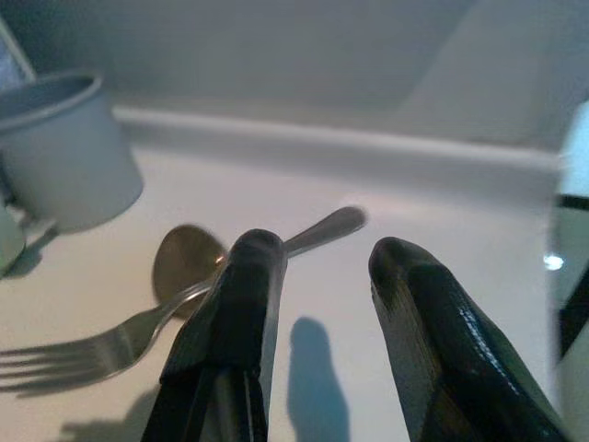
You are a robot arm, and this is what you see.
1. what is distance of the fork at (84, 350) to the camera
Looks like 17.4 cm.
2. what is distance of the spoon at (186, 261) to the camera
Looks like 20.4 cm.
3. what is distance of the point at (363, 238) to the camera
Looks like 21.0 cm.
4. what is distance of the point at (394, 106) to the camera
Looks like 21.3 cm.
5. what is distance of the point at (533, 261) to the camera
Looks like 18.7 cm.
6. what is distance of the point at (350, 201) to the camera
Looks like 23.4 cm.
7. Work out how far the point at (98, 109) is from the camera's viewpoint.
Around 23.1 cm.
8. What's the range from the camera to the point at (401, 162)?
Close to 22.3 cm.
